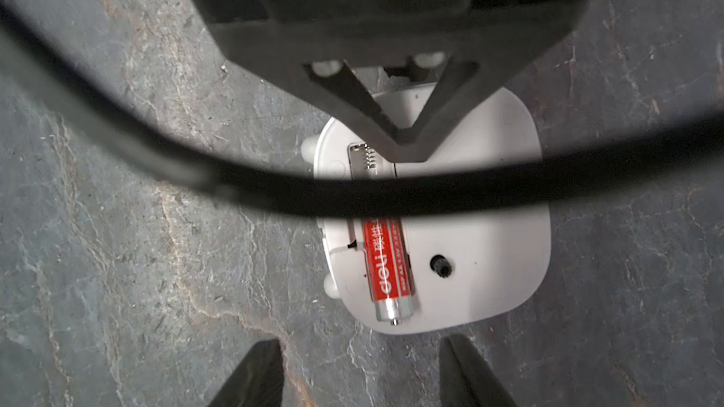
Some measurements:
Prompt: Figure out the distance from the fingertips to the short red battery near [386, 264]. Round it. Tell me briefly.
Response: The fingertips are 5 centimeters from the short red battery near [386, 264].

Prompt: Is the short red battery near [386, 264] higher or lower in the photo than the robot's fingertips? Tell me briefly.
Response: In the photo, the short red battery near [386, 264] appears higher than the robot's fingertips.

